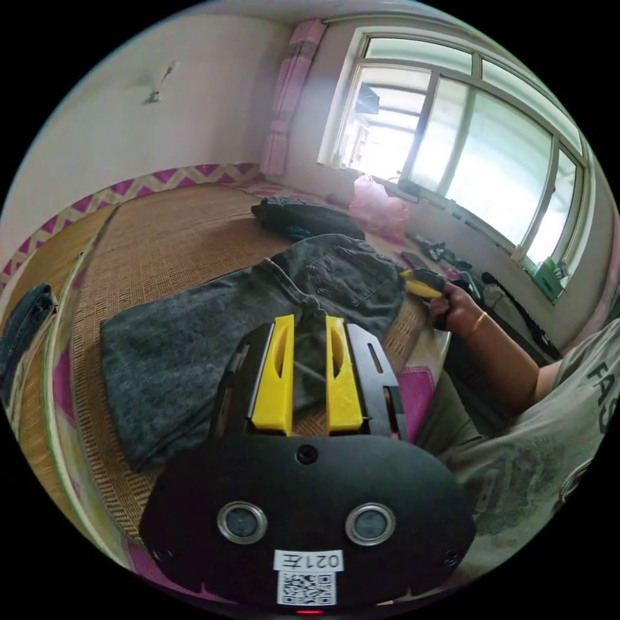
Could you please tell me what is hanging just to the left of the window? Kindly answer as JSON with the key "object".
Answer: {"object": "pink curtain"}
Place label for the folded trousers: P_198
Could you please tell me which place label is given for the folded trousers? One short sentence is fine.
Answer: The place label for the folded trousers is P_198.
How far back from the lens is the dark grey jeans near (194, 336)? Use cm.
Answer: 24 centimeters
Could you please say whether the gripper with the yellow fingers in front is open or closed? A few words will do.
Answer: It is open.
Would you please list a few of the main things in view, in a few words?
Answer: Trousers, woven mat, plastic bag, window, curtain, person, gripper
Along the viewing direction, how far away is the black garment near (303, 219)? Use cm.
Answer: 56 centimeters
